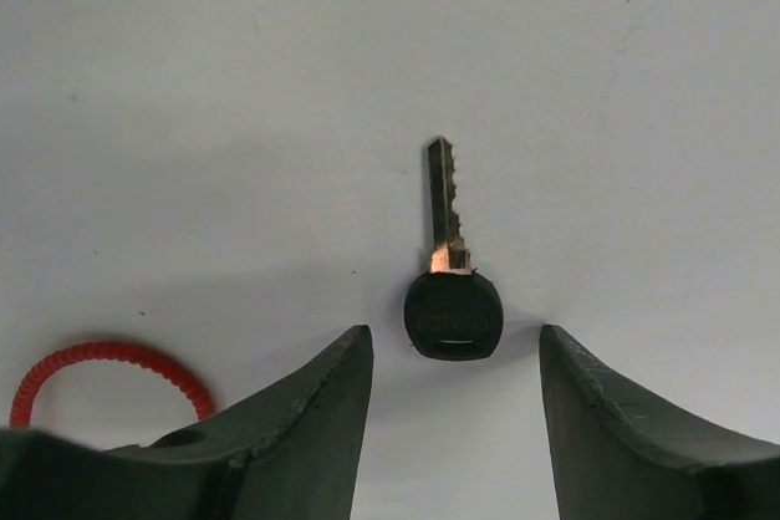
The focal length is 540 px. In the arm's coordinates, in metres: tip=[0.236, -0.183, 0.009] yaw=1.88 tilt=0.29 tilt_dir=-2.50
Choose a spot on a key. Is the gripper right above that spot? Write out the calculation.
Key: pixel (454, 312)
Going straight down, the gripper lands at: (455, 333)
Offset right in the picture: about 0.000 m
Offset up in the picture: about 0.009 m
Picture right, in the arm's axes = (cos(yaw), sin(yaw)) = (cos(1.88), sin(1.88)) = (-0.304, 0.953)
Picture up, in the arm's axes = (-sin(yaw), cos(yaw)) = (-0.953, -0.304)
Move = offset right * picture right + offset up * picture up = 0.000 * (-0.304, 0.953) + 0.009 * (-0.953, -0.304) = (-0.009, -0.003) m
Goal = tip + move = (0.236, -0.183) + (-0.009, -0.003) = (0.227, -0.186) m
Distance to move = sqrt((-0.009)^2 + (-0.003)^2) = 0.009 m
Lined up (within 0.02 m)? 0.009 < 0.02, so yes
